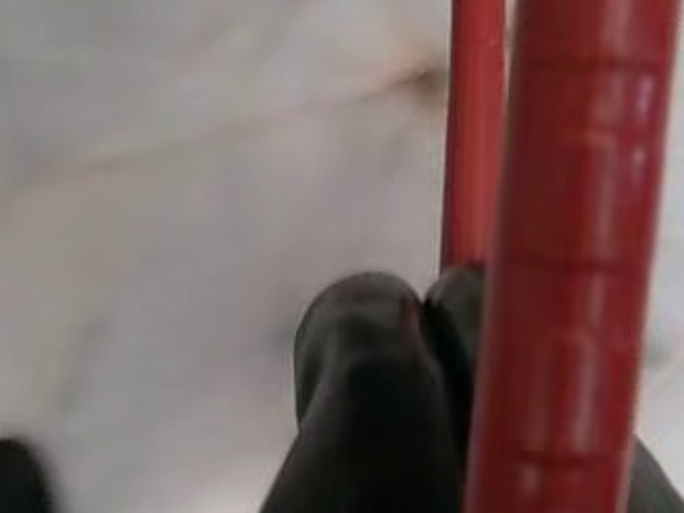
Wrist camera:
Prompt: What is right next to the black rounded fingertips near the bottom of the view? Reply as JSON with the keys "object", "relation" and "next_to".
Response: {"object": "red bars", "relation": "next to", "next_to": "black rounded fingertips"}

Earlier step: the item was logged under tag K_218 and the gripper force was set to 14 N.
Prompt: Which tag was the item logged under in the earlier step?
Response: The item was logged under tag K_218.

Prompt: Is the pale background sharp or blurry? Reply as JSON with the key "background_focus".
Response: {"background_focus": "blurry"}

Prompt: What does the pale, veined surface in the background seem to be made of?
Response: Marble or a similar stone

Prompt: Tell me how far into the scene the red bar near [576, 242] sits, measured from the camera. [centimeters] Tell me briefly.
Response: Roughly 6.1 cm.

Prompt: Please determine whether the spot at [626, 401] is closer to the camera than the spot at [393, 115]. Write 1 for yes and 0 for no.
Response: 1

